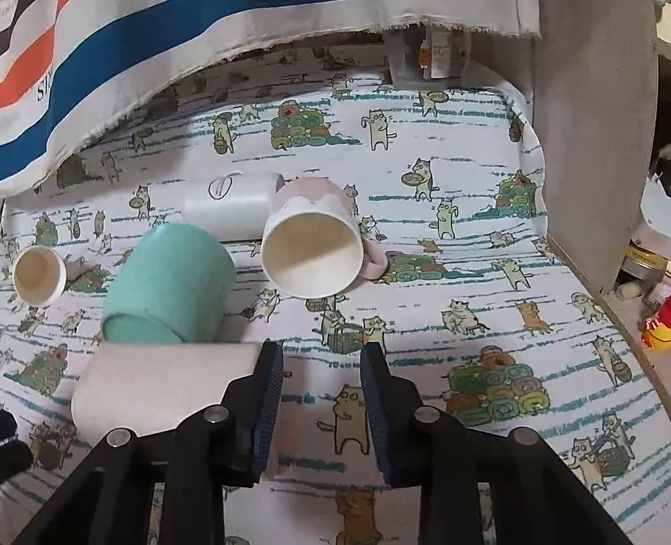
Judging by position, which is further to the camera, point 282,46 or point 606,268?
point 282,46

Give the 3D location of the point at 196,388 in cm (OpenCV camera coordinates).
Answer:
(-6.2, 5.2, 13.3)

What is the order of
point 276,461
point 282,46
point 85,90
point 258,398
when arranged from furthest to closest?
1. point 282,46
2. point 85,90
3. point 276,461
4. point 258,398

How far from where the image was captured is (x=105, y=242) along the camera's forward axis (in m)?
0.422

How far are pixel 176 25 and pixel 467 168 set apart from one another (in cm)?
39.6

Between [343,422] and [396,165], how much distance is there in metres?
0.303

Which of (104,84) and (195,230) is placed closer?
(195,230)

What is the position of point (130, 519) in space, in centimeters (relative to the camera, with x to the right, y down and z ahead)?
(-4.2, 5.3, 4.5)

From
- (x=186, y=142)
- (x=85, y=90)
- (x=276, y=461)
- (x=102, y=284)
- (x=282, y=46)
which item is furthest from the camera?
(x=282, y=46)

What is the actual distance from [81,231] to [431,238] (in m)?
0.544

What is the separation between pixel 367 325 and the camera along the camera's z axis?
259mm

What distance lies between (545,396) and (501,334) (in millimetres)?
65

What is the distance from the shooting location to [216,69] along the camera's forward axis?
0.458 meters

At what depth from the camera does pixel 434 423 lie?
2.83 inches

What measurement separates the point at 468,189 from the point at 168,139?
40.2 cm

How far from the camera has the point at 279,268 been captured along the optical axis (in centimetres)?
28.1

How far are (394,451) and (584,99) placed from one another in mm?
355

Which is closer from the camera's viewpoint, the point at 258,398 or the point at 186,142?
the point at 258,398

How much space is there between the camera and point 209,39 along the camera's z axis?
275 millimetres

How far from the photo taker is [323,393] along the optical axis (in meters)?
0.207

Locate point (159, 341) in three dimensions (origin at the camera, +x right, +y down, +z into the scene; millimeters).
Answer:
(-108, 43, 180)

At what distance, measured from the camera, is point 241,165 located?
1.327ft

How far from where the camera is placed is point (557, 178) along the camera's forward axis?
1.019 feet
